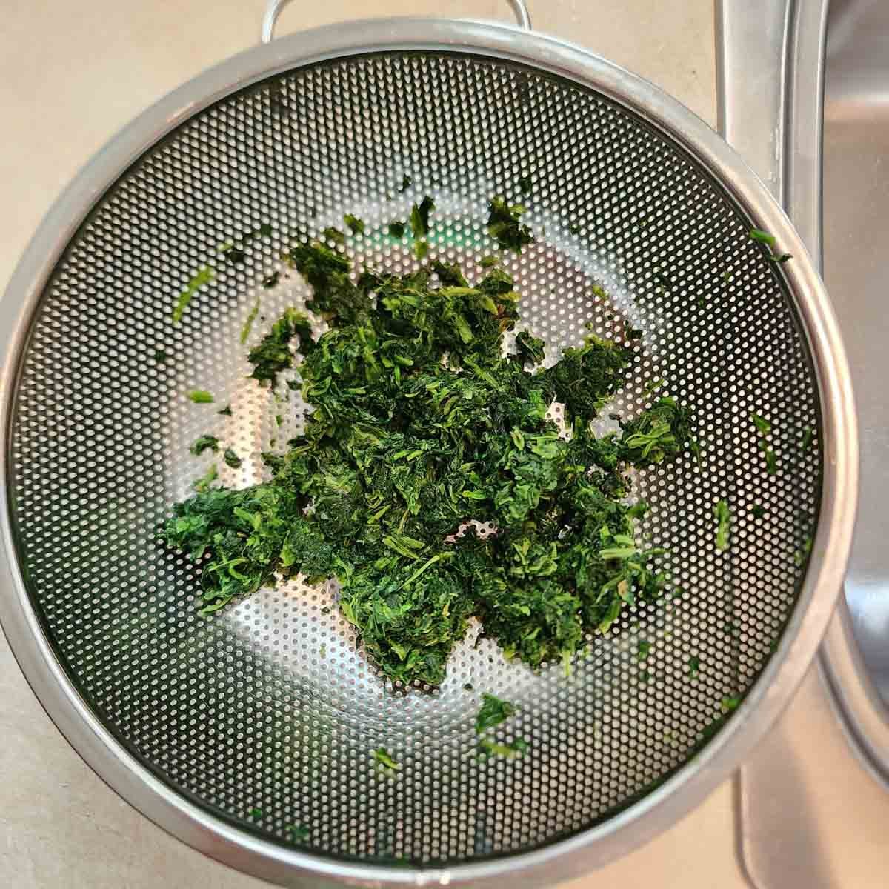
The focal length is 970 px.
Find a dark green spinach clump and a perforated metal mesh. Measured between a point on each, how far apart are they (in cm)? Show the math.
Dark green spinach clump: at (438, 475), depth ≈ 26.3 cm
Perforated metal mesh: at (292, 644), depth ≈ 27.2 cm
Gap across the image ≈ 6.3 cm
Depth gap = 27.2 - 26.3 = 0.9 cm
Total distance = sqrt(gap across the image^2 + depth gap^2) = sqrt(6.3^2 + 0.9^2) = 6.4 cm
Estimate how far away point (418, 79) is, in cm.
24.6
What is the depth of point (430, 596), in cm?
25.9
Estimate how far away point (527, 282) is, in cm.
27.4
